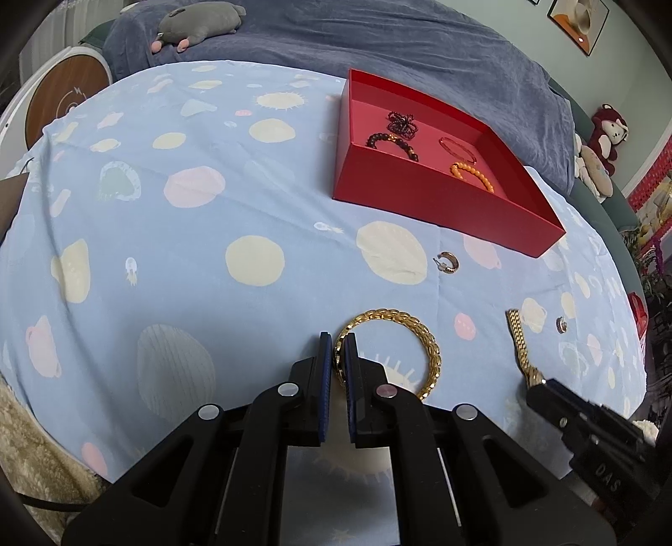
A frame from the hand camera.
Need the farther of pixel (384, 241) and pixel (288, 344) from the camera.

Pixel (384, 241).

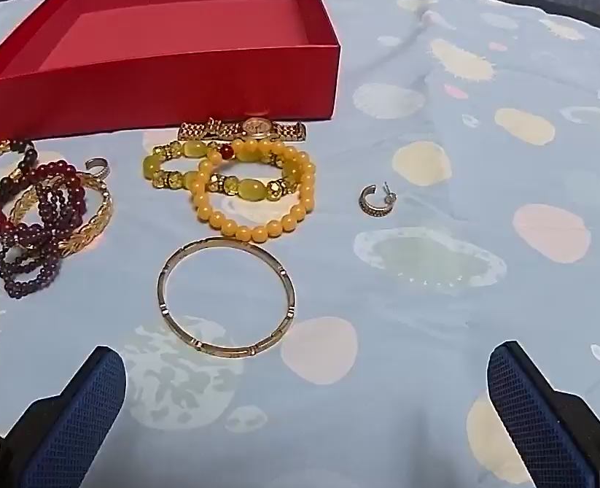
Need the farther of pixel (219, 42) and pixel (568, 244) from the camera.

Pixel (219, 42).

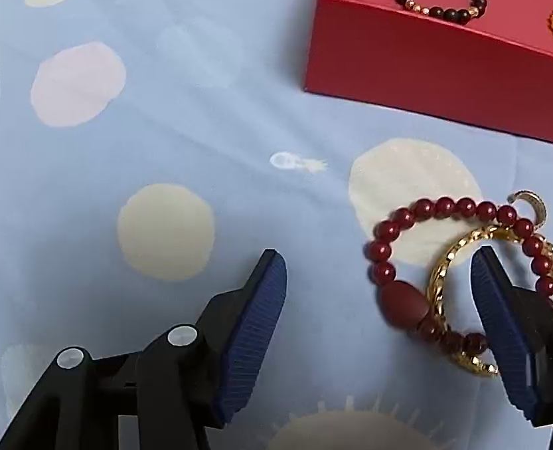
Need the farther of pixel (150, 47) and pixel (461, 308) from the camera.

Pixel (150, 47).

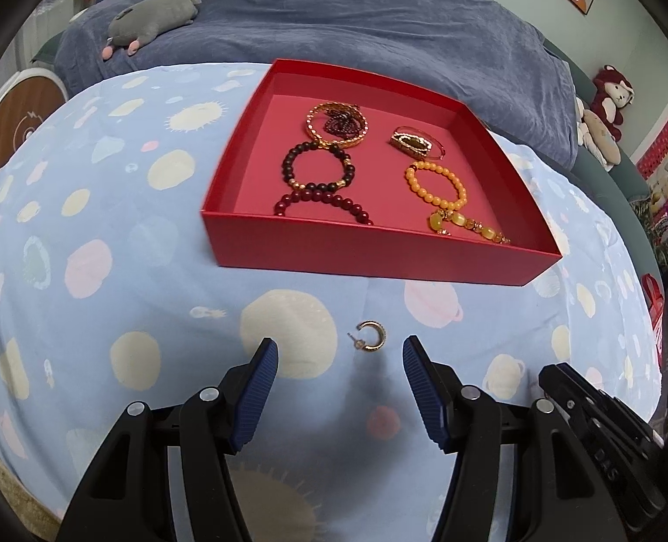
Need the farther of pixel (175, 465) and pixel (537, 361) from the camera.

Pixel (537, 361).

